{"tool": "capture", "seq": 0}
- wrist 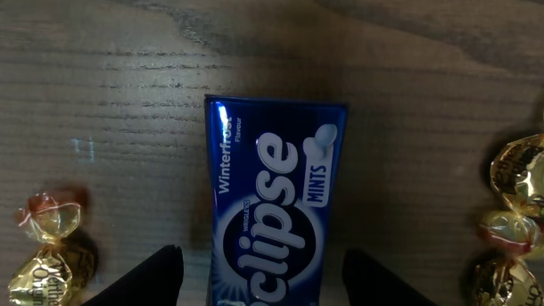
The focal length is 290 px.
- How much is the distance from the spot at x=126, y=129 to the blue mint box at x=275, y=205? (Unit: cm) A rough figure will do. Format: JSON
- {"result_cm": 6}
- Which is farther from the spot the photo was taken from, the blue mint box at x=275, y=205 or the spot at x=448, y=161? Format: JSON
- {"result": "spot at x=448, y=161"}
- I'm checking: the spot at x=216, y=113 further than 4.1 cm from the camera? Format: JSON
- {"result": true}
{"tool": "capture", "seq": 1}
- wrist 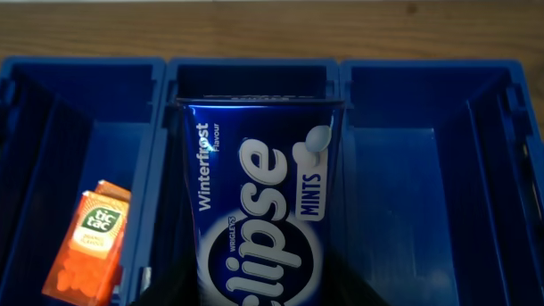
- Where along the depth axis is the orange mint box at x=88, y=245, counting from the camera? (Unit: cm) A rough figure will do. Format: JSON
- {"result_cm": 17}
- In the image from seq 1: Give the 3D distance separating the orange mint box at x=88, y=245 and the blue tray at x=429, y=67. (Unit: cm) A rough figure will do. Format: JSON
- {"result_cm": 22}
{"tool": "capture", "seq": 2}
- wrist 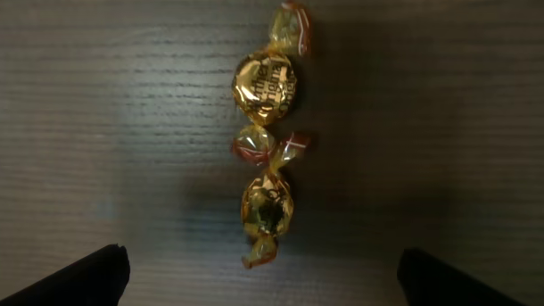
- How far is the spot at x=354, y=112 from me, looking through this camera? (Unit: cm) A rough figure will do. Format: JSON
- {"result_cm": 11}
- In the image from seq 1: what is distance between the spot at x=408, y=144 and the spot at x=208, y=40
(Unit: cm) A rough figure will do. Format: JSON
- {"result_cm": 20}
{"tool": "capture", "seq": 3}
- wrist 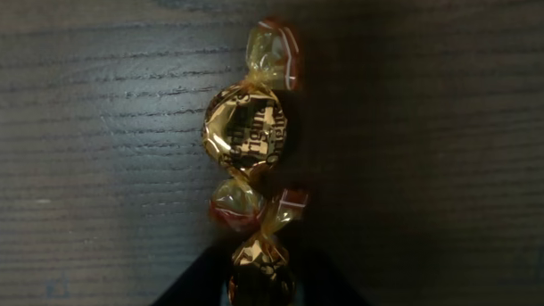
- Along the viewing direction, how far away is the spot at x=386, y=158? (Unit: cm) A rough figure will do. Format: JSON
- {"result_cm": 9}
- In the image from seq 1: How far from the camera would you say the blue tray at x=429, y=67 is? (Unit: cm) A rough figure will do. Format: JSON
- {"result_cm": 17}
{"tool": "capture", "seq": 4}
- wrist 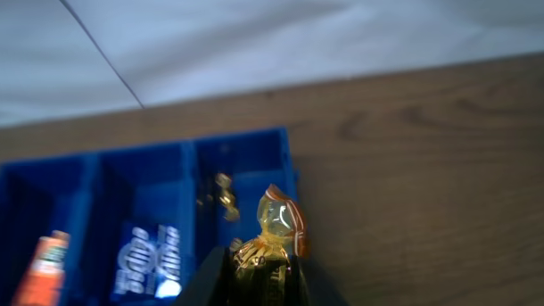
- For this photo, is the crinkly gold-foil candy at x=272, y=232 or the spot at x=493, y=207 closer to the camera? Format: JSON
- {"result": "crinkly gold-foil candy at x=272, y=232"}
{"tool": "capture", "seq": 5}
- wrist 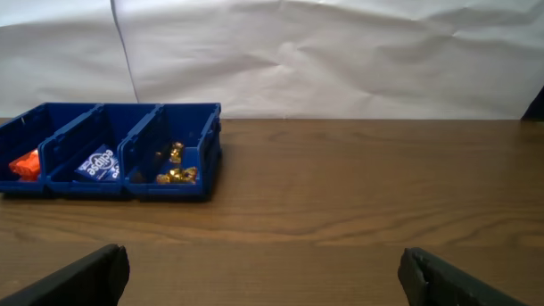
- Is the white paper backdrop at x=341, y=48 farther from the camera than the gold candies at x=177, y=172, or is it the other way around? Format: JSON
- {"result": "white paper backdrop"}
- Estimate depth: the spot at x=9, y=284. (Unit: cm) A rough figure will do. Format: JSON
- {"result_cm": 28}
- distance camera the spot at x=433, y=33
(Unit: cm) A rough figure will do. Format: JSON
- {"result_cm": 54}
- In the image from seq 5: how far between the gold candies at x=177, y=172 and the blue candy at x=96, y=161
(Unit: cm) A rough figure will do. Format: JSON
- {"result_cm": 12}
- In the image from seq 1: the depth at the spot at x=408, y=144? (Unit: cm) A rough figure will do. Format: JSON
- {"result_cm": 23}
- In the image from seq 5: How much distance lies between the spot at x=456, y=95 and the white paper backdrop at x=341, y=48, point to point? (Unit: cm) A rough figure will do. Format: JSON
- {"result_cm": 26}
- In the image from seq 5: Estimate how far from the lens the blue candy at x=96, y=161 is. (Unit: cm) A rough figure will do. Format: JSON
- {"result_cm": 41}
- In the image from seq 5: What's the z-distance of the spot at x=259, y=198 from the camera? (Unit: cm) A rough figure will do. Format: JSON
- {"result_cm": 39}
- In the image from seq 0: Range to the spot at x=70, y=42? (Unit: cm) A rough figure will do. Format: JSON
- {"result_cm": 9}
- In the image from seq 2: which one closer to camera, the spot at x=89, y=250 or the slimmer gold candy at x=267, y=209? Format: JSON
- {"result": "slimmer gold candy at x=267, y=209"}
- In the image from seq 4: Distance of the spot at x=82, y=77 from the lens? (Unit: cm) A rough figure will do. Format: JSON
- {"result_cm": 36}
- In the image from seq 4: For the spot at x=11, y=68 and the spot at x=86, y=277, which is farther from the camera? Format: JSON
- {"result": "spot at x=11, y=68"}
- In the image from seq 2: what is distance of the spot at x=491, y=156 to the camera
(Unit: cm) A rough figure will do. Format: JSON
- {"result_cm": 12}
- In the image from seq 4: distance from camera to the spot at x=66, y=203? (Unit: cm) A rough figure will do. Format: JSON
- {"result_cm": 35}
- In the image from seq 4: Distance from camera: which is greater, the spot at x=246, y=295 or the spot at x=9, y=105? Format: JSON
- {"result": "spot at x=9, y=105"}
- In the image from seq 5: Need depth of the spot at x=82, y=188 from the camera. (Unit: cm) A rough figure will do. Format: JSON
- {"result_cm": 37}
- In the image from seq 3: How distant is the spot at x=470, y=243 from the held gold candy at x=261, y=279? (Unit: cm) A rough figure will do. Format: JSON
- {"result_cm": 7}
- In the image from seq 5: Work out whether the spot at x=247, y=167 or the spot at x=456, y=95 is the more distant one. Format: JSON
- {"result": "spot at x=456, y=95"}
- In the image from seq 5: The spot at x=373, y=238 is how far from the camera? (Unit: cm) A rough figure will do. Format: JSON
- {"result_cm": 33}
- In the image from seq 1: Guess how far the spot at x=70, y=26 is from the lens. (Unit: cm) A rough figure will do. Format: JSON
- {"result_cm": 29}
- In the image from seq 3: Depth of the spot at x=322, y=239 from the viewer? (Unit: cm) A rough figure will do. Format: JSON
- {"result_cm": 9}
